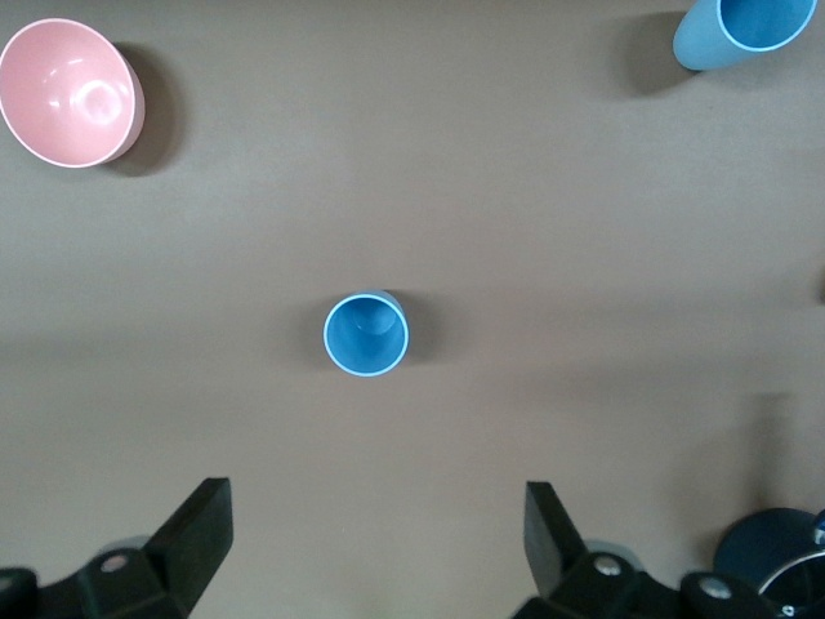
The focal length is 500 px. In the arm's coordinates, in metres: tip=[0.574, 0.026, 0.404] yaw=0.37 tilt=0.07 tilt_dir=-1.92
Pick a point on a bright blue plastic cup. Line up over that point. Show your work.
Bright blue plastic cup: at (365, 329)
Going straight down, the gripper lands at: (419, 304)
Error right in the image ~ -0.061 m
Error up in the image ~ -0.027 m
Image right, in the arm's axes = (cos(yaw), sin(yaw)) = (cos(0.37), sin(0.37)) = (0.932, 0.362)
Image up, in the arm's axes = (-sin(yaw), cos(yaw)) = (-0.362, 0.932)
Move = error right * image right + error up * image up = -0.061 * (0.932, 0.362) + (-0.027) * (-0.362, 0.932) = (-0.047, -0.047) m
Target = tip + move = (0.574, 0.026) + (-0.047, -0.047) = (0.527, -0.021) m
Distance to move = sqrt((-0.047)**2 + (-0.047)**2) = 0.066 m
Lined up before the move (within 0.02 m)? 0.066 >= 0.02, so no
